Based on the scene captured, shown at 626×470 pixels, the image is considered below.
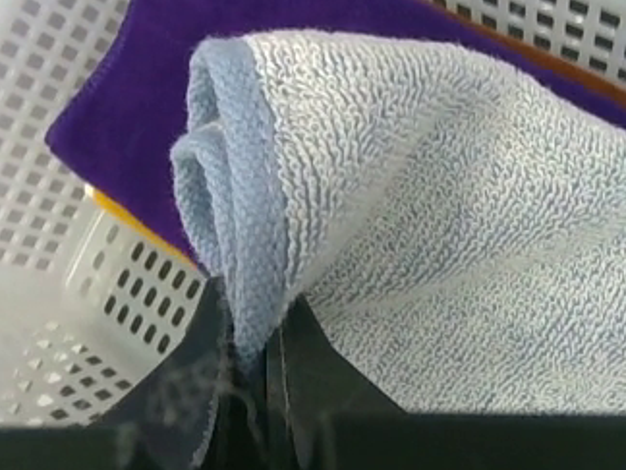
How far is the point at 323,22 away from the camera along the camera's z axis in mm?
286

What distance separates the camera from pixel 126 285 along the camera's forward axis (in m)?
0.385

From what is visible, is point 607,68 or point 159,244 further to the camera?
point 159,244

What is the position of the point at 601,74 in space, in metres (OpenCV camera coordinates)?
(0.100, -0.056, 0.266)

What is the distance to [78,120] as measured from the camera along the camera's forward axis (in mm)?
329

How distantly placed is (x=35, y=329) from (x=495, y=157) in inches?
11.15

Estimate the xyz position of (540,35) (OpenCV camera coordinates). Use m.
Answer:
(0.079, -0.070, 0.267)

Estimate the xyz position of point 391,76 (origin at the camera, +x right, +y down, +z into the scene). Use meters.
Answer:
(0.014, -0.029, 0.140)

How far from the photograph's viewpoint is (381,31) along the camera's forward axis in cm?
27.9

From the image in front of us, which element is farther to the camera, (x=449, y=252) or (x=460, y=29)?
(x=460, y=29)

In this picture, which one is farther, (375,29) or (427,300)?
(375,29)

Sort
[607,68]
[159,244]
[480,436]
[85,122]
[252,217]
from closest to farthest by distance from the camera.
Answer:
[480,436] → [252,217] → [607,68] → [85,122] → [159,244]

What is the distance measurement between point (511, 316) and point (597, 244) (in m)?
0.025

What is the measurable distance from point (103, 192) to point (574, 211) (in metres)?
0.226

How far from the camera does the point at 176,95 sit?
0.327 m

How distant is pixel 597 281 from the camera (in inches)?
6.51

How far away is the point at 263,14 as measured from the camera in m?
0.295

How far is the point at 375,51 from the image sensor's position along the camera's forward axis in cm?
14.0

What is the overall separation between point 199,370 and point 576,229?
0.098 metres

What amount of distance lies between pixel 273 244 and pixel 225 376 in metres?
0.027

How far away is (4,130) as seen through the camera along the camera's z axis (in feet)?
1.109

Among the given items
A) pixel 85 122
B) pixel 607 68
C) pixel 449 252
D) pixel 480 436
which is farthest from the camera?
pixel 85 122
